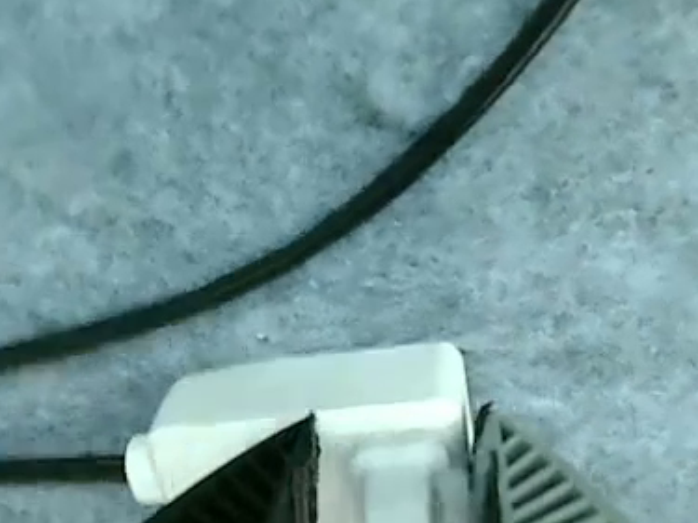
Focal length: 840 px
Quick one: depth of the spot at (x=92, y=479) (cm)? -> About 15 cm.
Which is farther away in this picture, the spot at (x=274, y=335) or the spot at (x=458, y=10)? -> The spot at (x=274, y=335).
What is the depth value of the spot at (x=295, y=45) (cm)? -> About 11 cm.
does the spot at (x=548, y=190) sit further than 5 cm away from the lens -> Yes.
